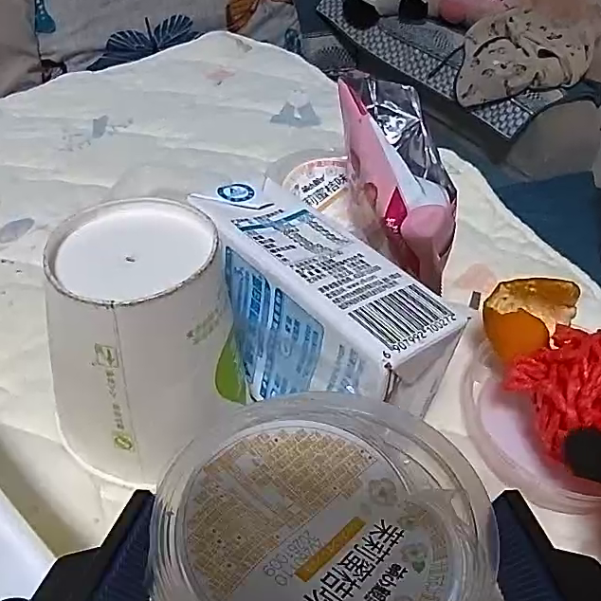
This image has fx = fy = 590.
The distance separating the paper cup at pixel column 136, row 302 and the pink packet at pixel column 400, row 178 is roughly 4.6in.
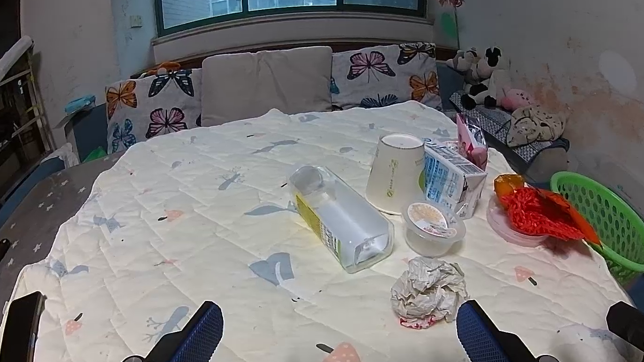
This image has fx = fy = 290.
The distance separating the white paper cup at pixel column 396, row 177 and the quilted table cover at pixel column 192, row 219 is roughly 10.2in.
